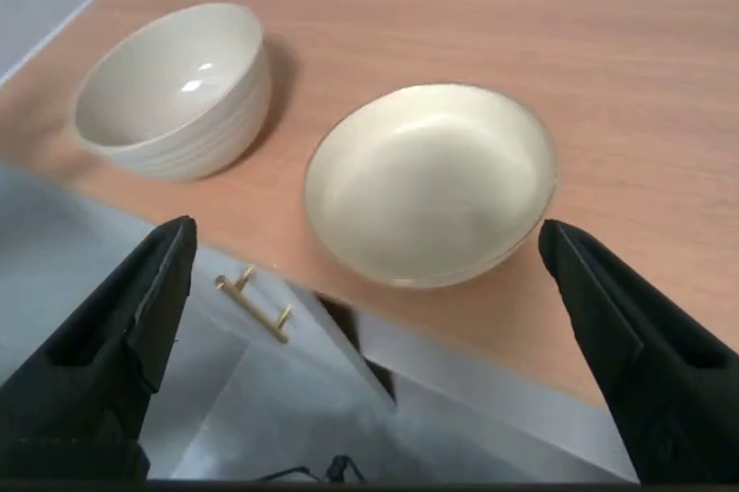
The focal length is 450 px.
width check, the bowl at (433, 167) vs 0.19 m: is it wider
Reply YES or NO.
NO

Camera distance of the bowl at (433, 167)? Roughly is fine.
31 cm

